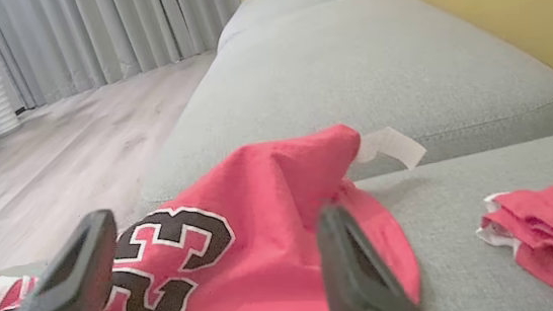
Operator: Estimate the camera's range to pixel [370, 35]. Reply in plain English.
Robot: About 0.907 metres from the camera.
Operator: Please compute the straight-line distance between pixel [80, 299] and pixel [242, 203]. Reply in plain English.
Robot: roughly 0.250 metres
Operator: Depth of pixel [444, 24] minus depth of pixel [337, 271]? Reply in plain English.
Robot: 0.791 metres, approximately.
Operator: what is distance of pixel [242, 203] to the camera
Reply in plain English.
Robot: 0.329 metres, roughly.
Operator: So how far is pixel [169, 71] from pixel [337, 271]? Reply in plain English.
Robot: About 3.466 metres.
